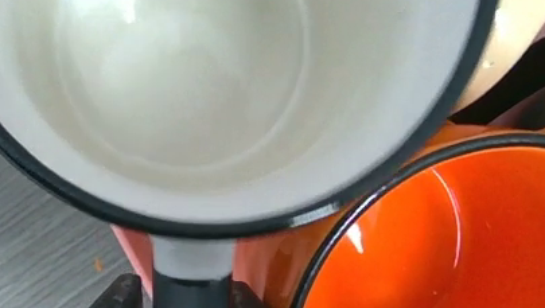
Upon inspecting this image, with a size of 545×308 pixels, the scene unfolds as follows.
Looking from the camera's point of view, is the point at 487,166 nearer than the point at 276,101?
No

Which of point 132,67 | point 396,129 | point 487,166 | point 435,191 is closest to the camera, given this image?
point 396,129

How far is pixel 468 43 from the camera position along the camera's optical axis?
0.112m

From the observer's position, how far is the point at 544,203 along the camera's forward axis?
15.6 centimetres

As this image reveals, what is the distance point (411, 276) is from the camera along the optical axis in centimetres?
20.3

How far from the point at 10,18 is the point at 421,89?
0.267 feet

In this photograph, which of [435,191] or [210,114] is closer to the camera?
[210,114]

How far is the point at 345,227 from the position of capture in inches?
4.52

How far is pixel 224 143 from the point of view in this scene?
0.133m

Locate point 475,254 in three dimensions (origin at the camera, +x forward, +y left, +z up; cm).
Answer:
(19.6, -6.5, -3.3)

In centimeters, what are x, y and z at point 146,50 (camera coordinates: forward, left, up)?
(13.8, 3.0, 2.4)

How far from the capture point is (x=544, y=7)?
0.126m

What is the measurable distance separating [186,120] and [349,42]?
0.039 meters

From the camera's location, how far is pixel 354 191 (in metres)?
0.110

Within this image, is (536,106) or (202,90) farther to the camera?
(536,106)

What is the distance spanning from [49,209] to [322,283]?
0.308ft

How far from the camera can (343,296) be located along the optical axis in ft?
0.645

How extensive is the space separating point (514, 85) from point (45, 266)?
0.154m

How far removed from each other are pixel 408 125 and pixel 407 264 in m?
0.102

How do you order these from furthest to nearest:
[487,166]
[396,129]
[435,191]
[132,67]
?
[435,191], [487,166], [132,67], [396,129]

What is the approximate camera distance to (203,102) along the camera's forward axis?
5.41 inches

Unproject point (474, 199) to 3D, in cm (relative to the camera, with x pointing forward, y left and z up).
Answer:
(18.7, -6.1, -1.4)
